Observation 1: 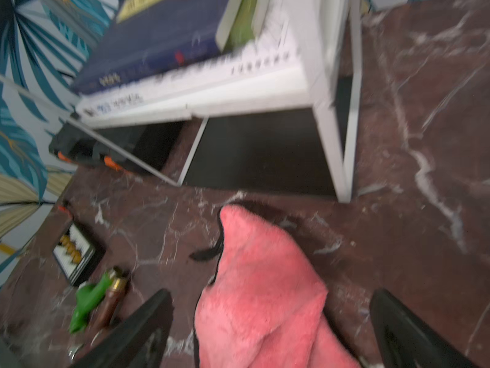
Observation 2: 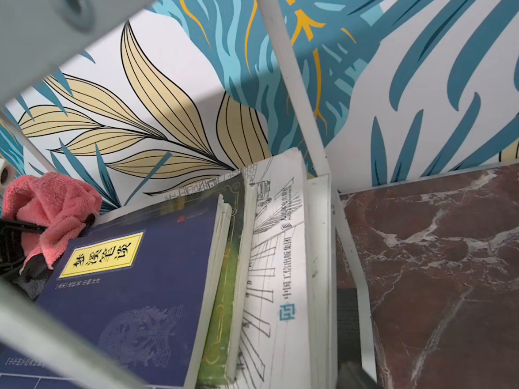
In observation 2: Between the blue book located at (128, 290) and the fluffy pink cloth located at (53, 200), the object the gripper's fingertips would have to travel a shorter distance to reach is the blue book.
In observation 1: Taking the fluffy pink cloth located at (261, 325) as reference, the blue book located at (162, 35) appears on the left side in the photo.
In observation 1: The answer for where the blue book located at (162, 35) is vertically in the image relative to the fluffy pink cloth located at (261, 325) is up.
